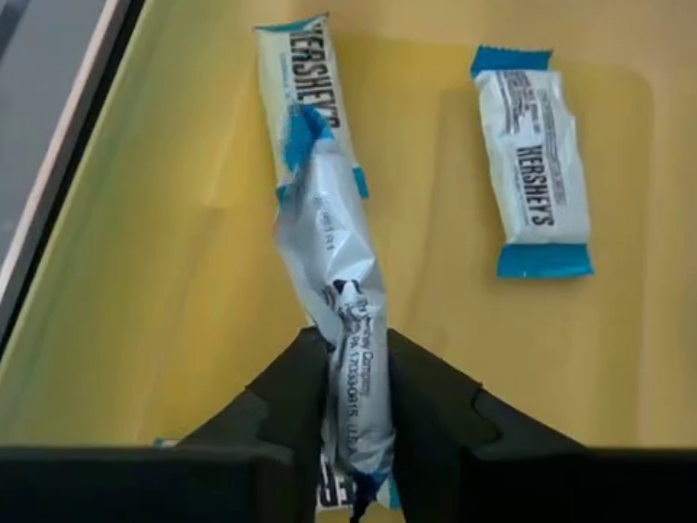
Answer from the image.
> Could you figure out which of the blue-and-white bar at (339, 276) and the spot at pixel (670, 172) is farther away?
spot at pixel (670, 172)
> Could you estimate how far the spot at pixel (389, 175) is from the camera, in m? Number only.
0.191
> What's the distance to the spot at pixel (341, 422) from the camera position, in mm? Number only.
87
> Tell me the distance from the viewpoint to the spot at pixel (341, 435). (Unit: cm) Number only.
8.7
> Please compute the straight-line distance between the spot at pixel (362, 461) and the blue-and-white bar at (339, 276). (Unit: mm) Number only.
36
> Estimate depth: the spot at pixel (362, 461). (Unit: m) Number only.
0.085
